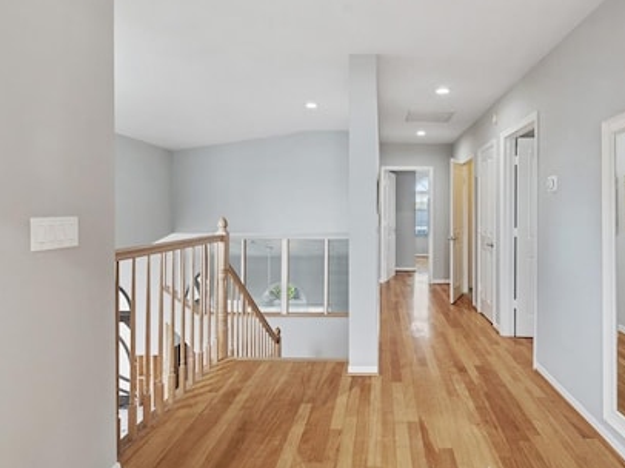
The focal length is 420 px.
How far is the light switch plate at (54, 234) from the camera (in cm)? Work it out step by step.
Endpoints: (29, 234), (79, 234)
True size ≈ 18.7 cm
Size in pixels = 79 - 29 = 50 px
Depth = focal length × true size / size in pixels = 420 × 18.7 / 50 = 157.1 cm
